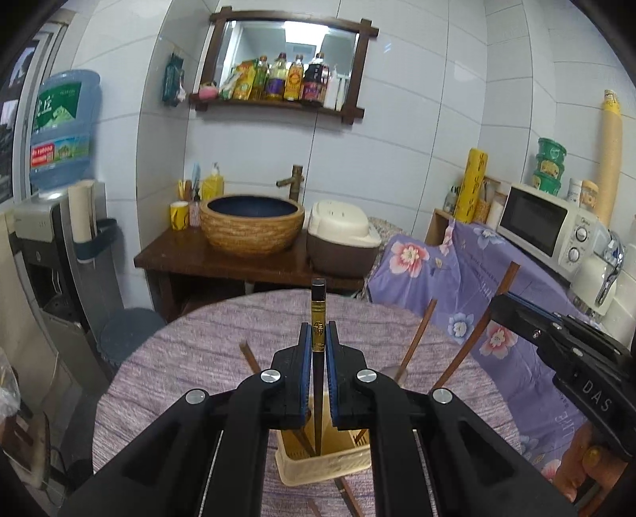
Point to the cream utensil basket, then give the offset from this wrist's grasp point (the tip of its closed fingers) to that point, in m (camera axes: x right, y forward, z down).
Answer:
(322, 463), offset (0.004, 0.044, 0.151)

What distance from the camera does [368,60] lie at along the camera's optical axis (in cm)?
80.6

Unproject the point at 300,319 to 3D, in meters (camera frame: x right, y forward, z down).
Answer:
(-0.041, 0.549, 0.121)

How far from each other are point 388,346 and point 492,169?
1.078 metres

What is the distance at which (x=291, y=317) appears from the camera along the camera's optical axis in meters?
0.548

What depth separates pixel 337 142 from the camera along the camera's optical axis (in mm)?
993

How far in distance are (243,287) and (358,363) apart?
946 mm

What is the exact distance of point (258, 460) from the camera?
47mm

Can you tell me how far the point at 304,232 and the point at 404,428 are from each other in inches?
40.77

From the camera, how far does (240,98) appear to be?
2.548 feet

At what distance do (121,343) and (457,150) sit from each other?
68.45 inches

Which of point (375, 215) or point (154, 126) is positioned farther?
point (375, 215)

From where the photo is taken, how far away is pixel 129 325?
696 mm

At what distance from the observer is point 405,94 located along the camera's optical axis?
893 millimetres

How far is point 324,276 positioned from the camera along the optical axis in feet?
2.485

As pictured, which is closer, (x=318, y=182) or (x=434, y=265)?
(x=434, y=265)

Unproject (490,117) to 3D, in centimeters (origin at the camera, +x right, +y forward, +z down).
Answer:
(92.5, 87.8, -80.6)

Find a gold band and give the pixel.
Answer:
(318, 326)

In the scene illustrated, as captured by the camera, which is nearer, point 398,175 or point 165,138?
point 165,138
